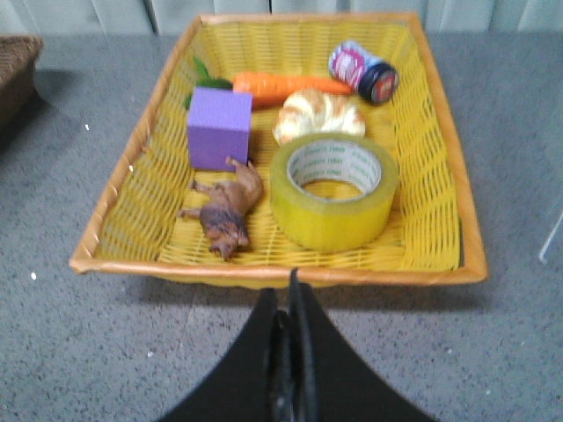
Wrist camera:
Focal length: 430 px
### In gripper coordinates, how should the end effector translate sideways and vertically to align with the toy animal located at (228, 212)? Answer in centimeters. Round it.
left by 5 / down by 7

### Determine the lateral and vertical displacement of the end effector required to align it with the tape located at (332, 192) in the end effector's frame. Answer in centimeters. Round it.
right by 5 / down by 7

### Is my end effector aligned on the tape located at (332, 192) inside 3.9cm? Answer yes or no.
no

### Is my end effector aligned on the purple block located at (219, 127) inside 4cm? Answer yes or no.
no

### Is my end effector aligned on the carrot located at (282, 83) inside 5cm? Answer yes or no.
yes

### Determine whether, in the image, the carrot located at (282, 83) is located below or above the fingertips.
above

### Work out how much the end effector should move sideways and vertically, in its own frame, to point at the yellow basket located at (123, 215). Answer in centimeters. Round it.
left by 13 / down by 7

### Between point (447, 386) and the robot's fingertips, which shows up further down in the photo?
point (447, 386)

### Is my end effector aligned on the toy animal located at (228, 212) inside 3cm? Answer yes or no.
no

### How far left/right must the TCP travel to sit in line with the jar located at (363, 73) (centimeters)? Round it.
right by 9

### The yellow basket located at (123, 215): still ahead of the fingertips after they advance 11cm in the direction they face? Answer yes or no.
yes

